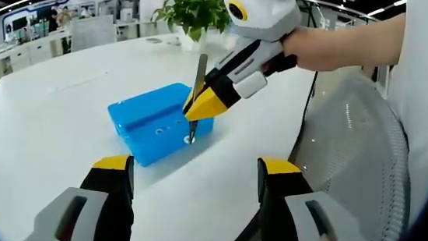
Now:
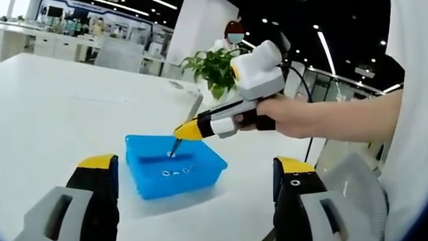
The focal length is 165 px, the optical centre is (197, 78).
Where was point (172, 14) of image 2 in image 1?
out of view
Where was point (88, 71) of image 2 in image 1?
[66, 61]
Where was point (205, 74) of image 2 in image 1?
[178, 20]
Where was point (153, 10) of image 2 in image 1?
out of view
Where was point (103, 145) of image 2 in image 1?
[94, 124]
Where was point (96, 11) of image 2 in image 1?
[58, 3]
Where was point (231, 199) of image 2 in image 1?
[233, 140]
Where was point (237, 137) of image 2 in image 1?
hidden
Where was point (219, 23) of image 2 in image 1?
out of view
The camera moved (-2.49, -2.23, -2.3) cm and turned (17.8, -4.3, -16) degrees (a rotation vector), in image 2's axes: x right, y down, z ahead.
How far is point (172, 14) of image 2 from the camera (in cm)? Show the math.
In image 1: out of view, so can't triangulate
Depth by eye ≈ 500.7 cm
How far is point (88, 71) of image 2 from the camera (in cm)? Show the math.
In image 1: (66, 61)
Lens distortion: too large to triangulate
Depth by eye ≈ 76.6 cm
